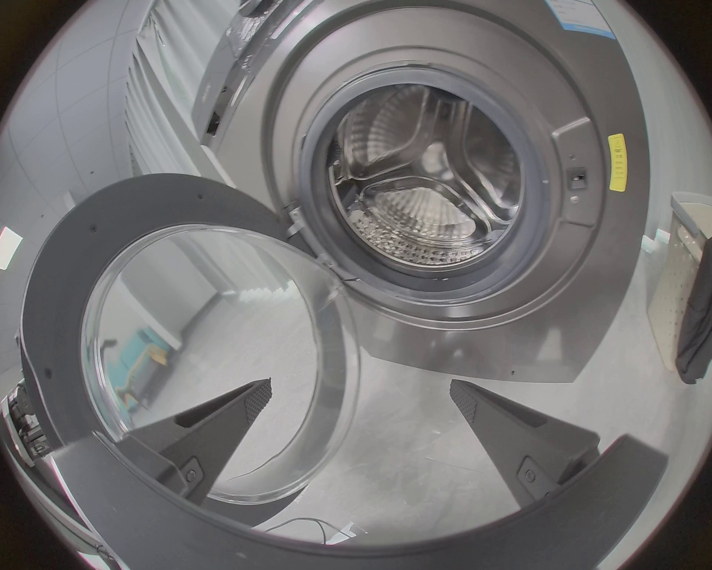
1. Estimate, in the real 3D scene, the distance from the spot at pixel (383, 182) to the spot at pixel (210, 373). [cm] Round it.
160 centimetres
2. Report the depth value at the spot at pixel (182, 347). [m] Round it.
1.84 metres
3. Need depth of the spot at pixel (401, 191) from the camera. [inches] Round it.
19 inches
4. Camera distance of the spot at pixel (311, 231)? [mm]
325 millimetres
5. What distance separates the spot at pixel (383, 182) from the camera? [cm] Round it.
49 centimetres
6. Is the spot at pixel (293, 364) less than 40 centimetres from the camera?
no
